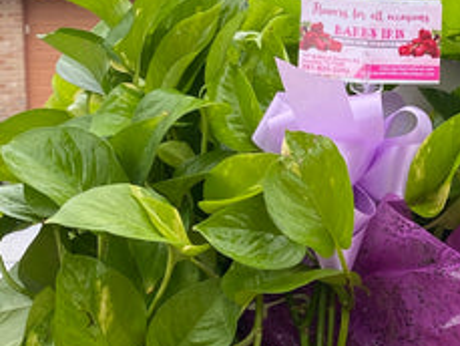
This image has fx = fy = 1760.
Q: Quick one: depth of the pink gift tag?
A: It's 1133 mm away.
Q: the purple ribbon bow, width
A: It measures about 109 mm.
